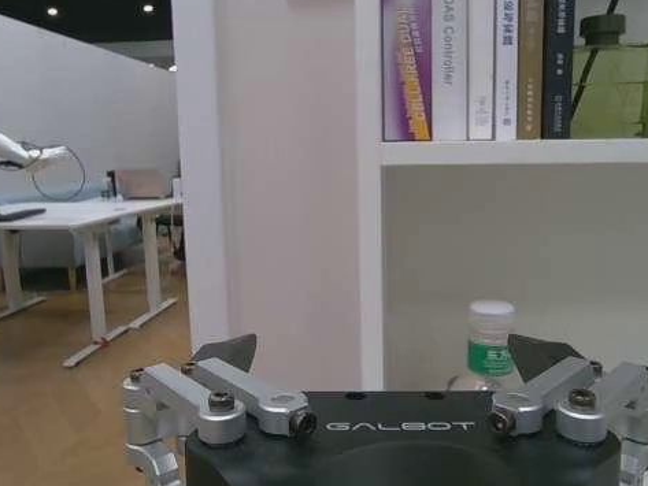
is the point at x=288, y=259 behind the point at x=51, y=290 depth-wise
Answer yes or no.

No.

What is the depth value of the point at x=304, y=288? In millimetres, please.

701 mm.

which one is more distant the point at x=485, y=154 or the point at x=296, y=199

The point at x=296, y=199.

Find the depth of the point at x=229, y=266. In millimetres, please.

706 mm.

For this image, determine the depth of the point at x=250, y=285. In millimetres, please.

713 mm.

Kindly provide the distance between the point at x=250, y=285 and the point at x=51, y=290. In millimetres, please.

4060 mm.

